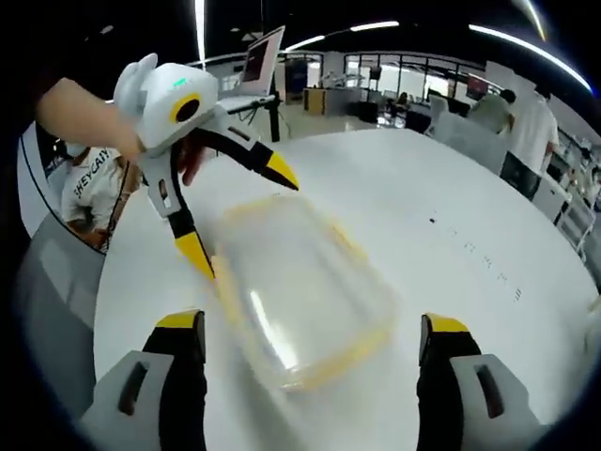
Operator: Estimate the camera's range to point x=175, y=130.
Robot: 11.7 cm
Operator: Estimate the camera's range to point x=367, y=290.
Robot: 20.8 cm
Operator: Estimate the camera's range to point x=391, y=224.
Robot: 29.0 cm
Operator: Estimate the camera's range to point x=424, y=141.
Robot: 67.5 cm
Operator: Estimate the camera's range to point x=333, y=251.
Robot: 25.2 cm
